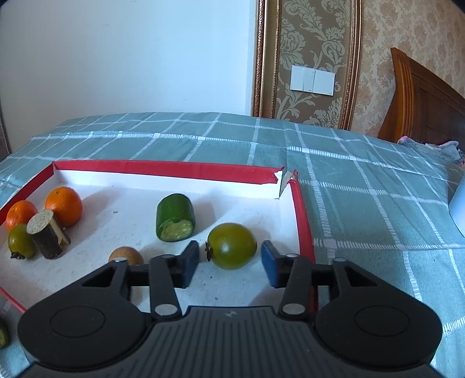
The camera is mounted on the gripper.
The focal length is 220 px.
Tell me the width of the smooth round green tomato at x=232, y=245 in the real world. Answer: 3.2 cm
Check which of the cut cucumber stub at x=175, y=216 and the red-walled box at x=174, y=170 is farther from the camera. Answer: the red-walled box
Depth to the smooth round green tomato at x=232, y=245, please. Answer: 14.7 cm
